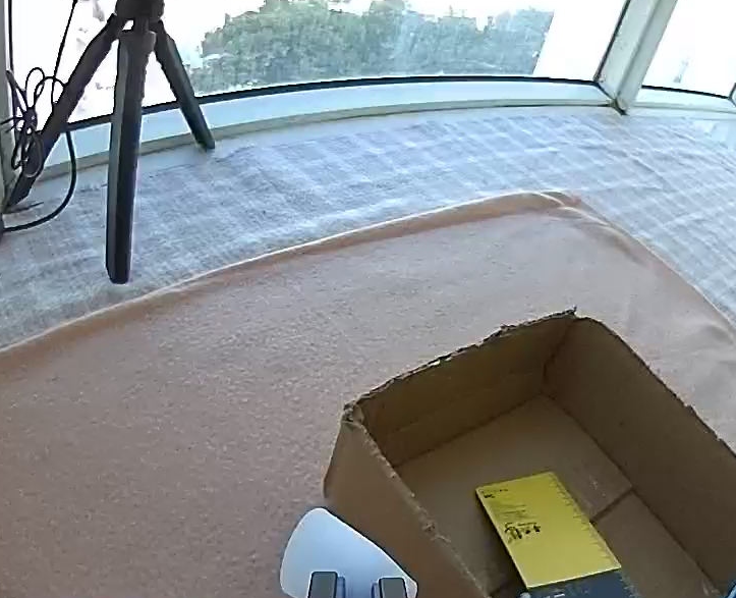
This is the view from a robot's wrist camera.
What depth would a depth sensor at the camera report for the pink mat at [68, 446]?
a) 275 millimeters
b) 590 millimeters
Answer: a
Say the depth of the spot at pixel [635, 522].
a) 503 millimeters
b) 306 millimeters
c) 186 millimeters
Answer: b
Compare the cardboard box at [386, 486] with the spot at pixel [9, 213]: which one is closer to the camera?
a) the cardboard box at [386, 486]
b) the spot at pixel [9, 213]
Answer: a
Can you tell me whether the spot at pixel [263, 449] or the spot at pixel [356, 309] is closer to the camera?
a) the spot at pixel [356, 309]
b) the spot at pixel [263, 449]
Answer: b
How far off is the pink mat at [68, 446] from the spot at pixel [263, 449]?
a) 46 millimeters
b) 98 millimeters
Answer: b
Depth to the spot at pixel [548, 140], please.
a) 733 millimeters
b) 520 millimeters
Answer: a
